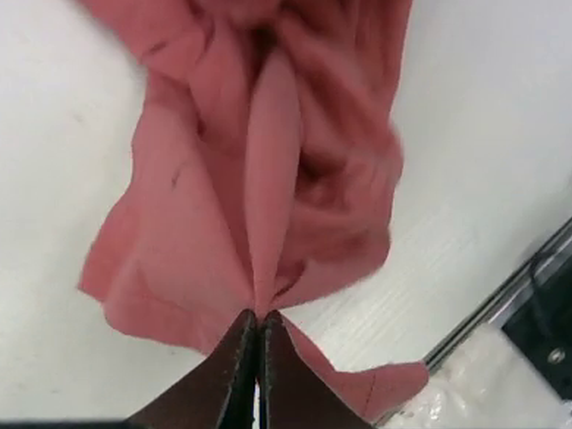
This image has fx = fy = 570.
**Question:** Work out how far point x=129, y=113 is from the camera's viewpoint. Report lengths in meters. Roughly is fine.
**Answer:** approximately 0.37 m

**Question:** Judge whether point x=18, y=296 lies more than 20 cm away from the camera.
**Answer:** yes

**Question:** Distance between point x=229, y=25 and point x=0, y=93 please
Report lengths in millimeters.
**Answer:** approximately 153 mm

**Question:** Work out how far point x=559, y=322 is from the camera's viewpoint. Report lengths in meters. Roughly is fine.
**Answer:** approximately 0.39 m

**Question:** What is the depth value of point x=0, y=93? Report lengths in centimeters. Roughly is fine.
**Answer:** approximately 36 cm

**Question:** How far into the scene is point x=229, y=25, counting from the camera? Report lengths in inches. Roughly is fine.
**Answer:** approximately 13 in

